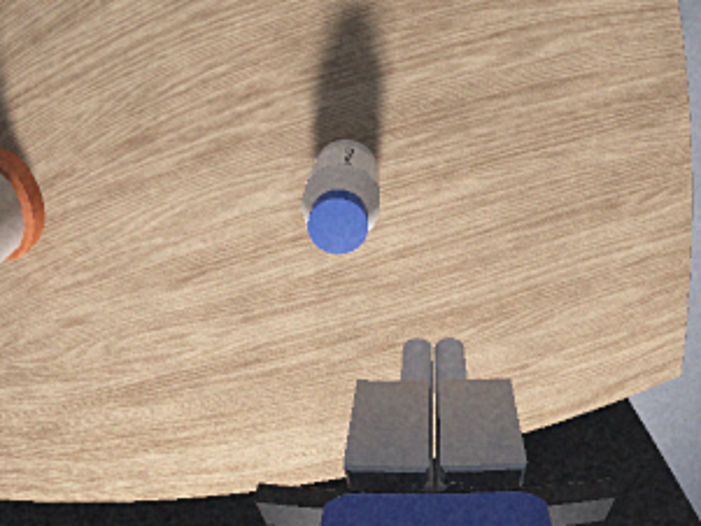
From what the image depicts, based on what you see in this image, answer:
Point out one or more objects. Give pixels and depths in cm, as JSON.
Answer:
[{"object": "bottle", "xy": [341, 196], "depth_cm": 22.9}]

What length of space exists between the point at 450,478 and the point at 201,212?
275mm

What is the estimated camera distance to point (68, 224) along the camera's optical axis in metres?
0.337

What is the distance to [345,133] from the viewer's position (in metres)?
0.298

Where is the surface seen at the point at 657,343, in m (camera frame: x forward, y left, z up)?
(0.380, -0.287, -0.082)

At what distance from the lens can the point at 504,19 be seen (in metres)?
0.257

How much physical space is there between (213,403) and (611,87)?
0.420 metres

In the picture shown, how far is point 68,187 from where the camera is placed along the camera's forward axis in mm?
322

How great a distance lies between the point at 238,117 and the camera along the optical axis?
0.295 meters

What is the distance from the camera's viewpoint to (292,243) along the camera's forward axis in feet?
1.107

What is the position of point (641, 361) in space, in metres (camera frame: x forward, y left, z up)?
(0.391, -0.276, -0.101)

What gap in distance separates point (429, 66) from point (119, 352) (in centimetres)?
35.0

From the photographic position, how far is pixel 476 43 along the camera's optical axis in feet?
0.871

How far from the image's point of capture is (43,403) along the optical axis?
442 millimetres
